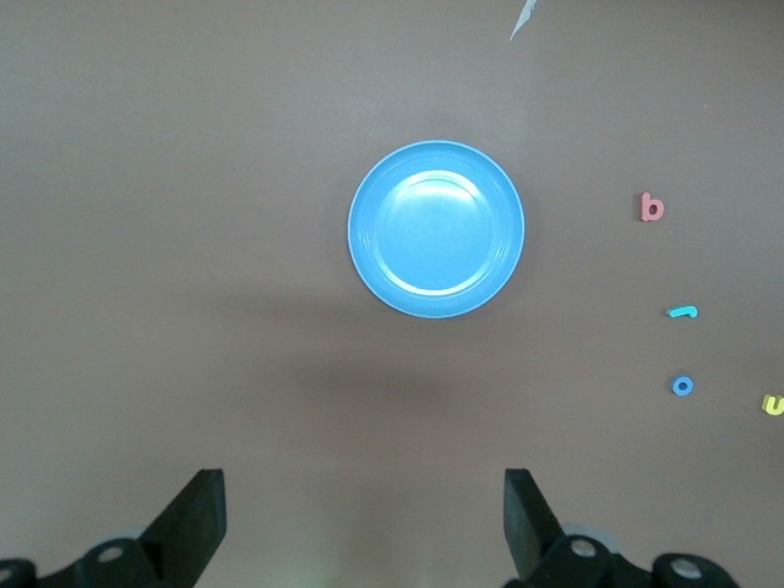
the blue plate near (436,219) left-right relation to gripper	right
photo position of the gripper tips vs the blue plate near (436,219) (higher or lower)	lower
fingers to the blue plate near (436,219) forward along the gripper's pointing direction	393mm
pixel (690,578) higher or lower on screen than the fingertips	lower
